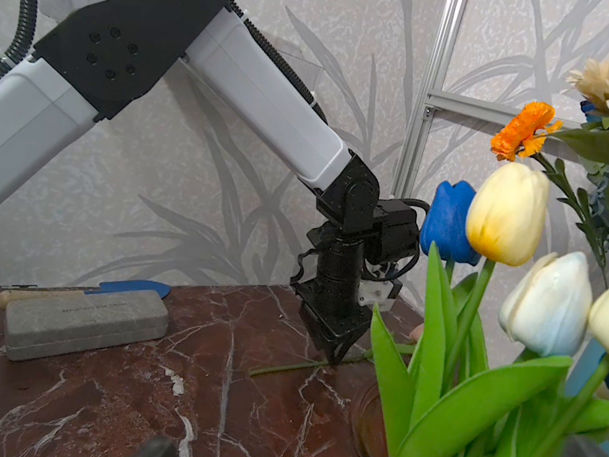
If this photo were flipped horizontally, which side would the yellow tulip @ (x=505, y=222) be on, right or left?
left
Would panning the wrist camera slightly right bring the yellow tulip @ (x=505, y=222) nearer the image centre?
yes
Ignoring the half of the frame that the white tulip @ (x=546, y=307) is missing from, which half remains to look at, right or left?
right
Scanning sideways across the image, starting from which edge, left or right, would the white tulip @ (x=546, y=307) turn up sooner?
right
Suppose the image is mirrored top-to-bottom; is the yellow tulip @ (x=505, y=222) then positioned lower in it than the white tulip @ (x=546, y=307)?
yes
